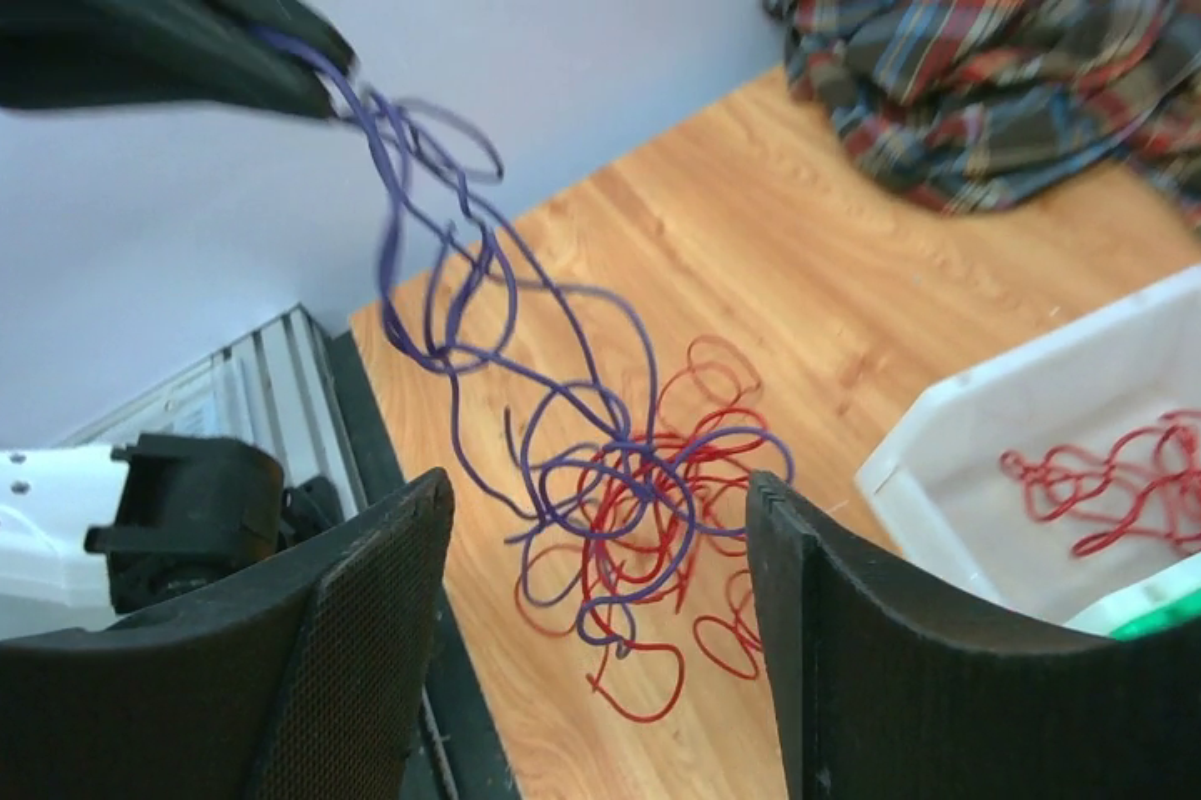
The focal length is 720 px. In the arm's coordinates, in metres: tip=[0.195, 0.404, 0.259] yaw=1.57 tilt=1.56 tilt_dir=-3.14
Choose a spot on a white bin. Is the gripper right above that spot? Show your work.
White bin: pixel (1188, 345)
Spot straight below the gripper: (751, 762)
Error right in the image ≈ 0.234 m
Error up in the image ≈ 0.157 m
Image right, in the arm's axes = (cos(yaw), sin(yaw)) = (cos(1.57), sin(1.57)) = (0.001, 1.000)
Image up, in the arm's axes = (-sin(yaw), cos(yaw)) = (-1.000, 0.001)
Move = error right × image right + error up × image up = 0.234 × (0.001, 1.000) + 0.157 × (-1.000, 0.001) = (-0.157, 0.234) m
Goal = tip + move = (0.195, 0.404) + (-0.157, 0.234) = (0.038, 0.638) m
Length of the move = √((-0.157)² + 0.234²) = 0.282 m
Lined up (within 0.02 m)? 0.282 ≥ 0.02, so no
